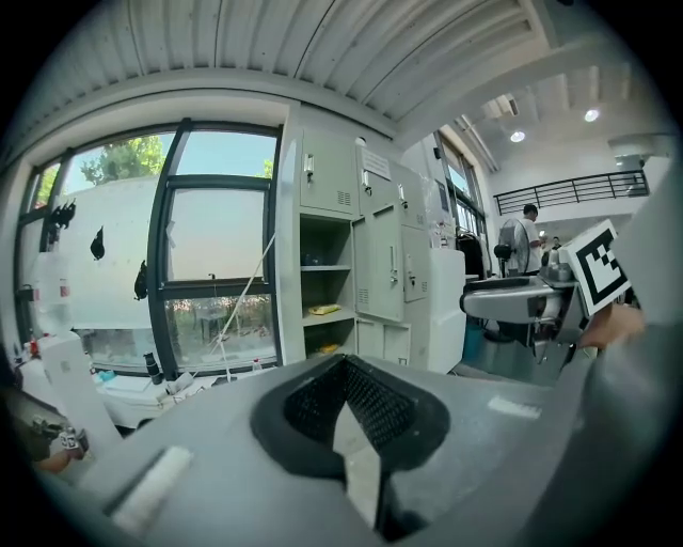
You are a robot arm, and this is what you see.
The depth of the point at (348, 163) is 71.6 centimetres.
The point at (409, 260) has a depth from the camera of 89.0 centimetres.
The distance from the camera to the point at (421, 290) comes out to 94.7 centimetres.
The point at (382, 291) appears at a camera distance of 58.8 centimetres.
